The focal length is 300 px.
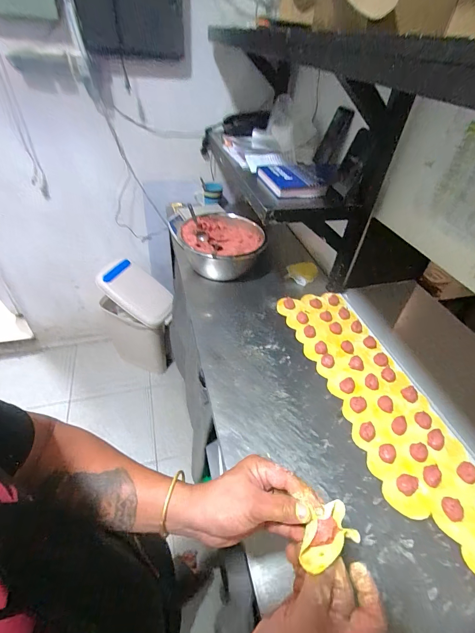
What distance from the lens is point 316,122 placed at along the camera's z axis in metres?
0.938

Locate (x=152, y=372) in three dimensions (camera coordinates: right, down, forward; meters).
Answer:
(-0.468, 0.308, 1.662)

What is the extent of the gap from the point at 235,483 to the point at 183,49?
3.553ft

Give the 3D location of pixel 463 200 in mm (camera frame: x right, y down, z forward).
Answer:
(450, -231, 598)

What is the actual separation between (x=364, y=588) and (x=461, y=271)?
59.4 centimetres

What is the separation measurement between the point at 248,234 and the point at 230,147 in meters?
0.294

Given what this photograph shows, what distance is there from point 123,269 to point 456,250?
3.986 ft

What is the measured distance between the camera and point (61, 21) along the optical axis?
88.2 centimetres

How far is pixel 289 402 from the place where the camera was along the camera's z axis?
676 millimetres

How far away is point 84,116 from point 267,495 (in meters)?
1.319

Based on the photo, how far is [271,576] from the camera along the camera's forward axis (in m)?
0.456

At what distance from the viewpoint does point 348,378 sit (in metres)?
0.722

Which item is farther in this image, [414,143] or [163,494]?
[414,143]

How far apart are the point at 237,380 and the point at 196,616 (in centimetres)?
88.3

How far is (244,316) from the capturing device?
2.905ft

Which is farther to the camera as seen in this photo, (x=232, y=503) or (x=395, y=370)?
(x=395, y=370)

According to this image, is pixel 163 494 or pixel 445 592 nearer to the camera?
pixel 163 494

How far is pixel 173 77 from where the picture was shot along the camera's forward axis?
1.027 meters

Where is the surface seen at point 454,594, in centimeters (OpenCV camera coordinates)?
(33.2, 42.4, 46.0)

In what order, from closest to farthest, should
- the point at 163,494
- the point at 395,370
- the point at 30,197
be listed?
the point at 163,494 → the point at 395,370 → the point at 30,197

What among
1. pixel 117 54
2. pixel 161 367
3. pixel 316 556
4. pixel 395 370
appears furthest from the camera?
pixel 161 367

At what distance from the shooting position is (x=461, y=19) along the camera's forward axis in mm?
385

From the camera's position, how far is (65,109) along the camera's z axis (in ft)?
3.502
